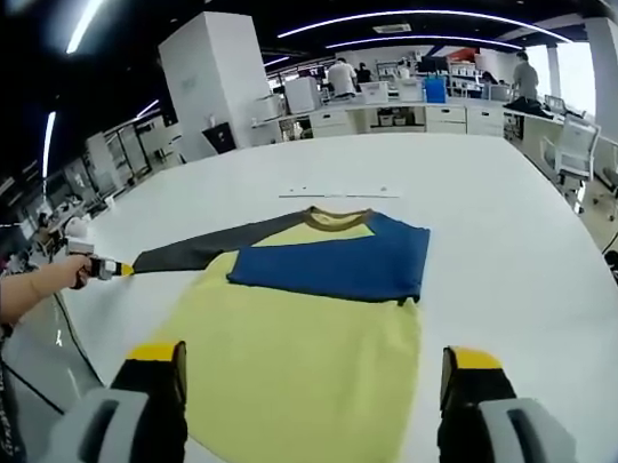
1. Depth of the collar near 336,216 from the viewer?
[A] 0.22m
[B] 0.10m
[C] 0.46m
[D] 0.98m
C
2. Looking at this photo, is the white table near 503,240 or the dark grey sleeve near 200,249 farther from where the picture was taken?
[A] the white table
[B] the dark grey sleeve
B
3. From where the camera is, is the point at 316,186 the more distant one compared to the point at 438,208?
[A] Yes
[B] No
A
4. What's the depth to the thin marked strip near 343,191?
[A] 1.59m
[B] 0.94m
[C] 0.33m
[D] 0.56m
D
